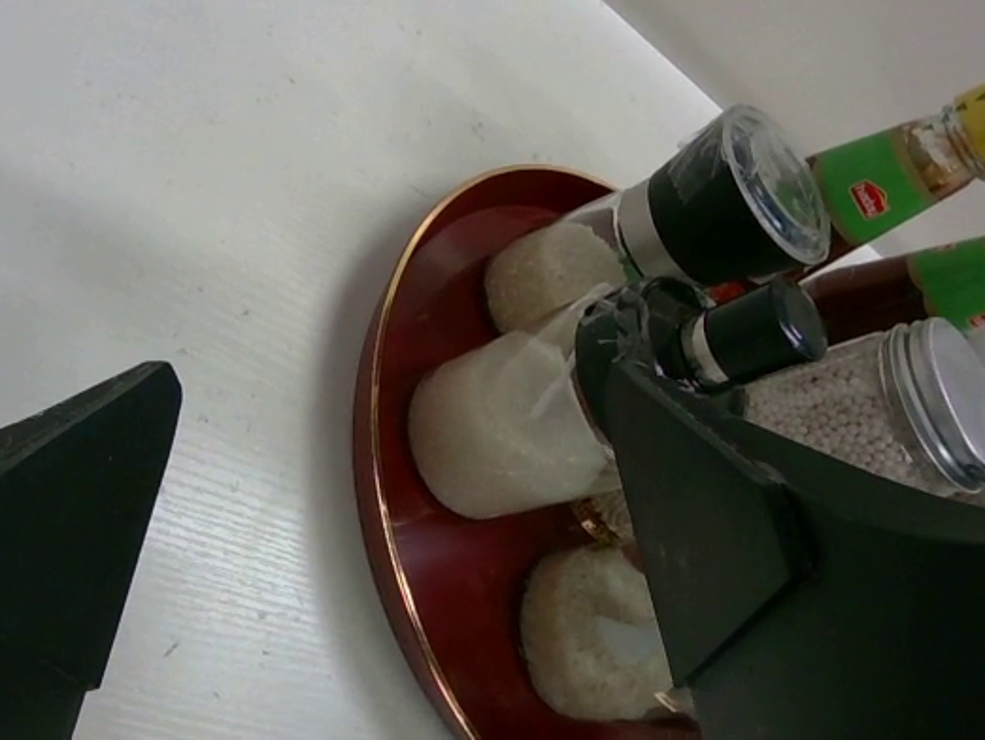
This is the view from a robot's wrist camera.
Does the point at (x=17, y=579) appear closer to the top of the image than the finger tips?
no
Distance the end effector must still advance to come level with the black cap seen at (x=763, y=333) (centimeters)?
about 3.4 centimeters
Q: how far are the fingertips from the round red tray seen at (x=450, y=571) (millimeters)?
about 153 millimeters
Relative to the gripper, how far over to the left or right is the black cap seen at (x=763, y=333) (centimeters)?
right 9.8 centimeters
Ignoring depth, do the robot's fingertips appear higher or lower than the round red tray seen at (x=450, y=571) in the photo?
higher
